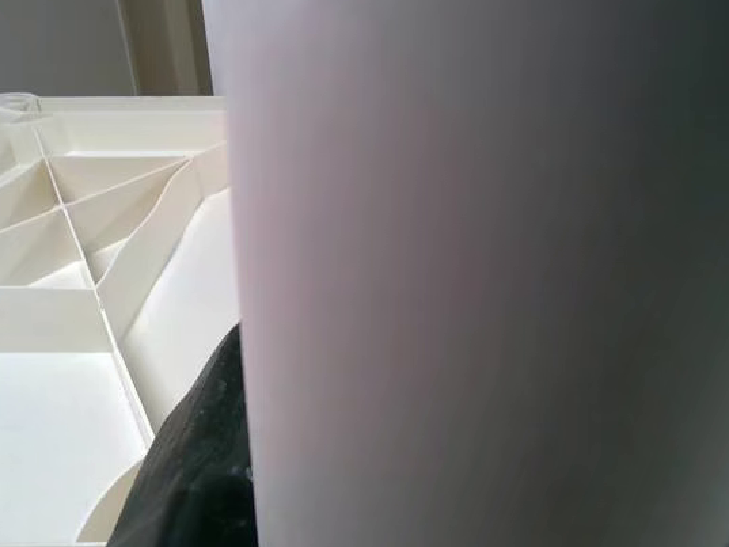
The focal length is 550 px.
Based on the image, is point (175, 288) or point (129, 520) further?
point (175, 288)

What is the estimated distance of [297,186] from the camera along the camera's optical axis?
5.1 cm

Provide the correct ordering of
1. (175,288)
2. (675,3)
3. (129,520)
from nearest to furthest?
(675,3) → (129,520) → (175,288)

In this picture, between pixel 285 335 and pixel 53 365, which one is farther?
pixel 53 365

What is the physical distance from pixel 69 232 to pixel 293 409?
0.854 feet

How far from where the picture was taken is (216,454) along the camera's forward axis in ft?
0.213

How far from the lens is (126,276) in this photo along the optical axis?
24.1 cm

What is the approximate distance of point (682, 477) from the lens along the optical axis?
2.49 inches

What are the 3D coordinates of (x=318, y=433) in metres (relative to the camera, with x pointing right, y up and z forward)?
(-0.005, -0.018, 0.062)

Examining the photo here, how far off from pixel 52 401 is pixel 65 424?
15 millimetres

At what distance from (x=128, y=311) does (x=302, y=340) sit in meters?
0.192

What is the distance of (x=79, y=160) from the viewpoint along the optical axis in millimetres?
336

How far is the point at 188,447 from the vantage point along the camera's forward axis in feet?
0.214

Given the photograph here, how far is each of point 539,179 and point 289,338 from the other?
0.031 m

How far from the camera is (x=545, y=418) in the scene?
57 millimetres

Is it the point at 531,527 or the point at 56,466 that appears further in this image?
the point at 56,466

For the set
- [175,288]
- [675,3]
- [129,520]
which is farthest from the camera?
[175,288]

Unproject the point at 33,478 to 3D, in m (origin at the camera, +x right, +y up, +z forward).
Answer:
(-0.100, -0.062, 0.165)

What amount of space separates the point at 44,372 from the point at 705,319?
221mm

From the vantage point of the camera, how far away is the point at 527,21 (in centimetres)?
4.3

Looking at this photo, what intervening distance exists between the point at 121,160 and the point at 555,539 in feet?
1.115

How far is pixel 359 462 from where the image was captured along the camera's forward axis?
0.061m

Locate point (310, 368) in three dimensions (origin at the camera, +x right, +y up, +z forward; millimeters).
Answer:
(-6, -10, 61)
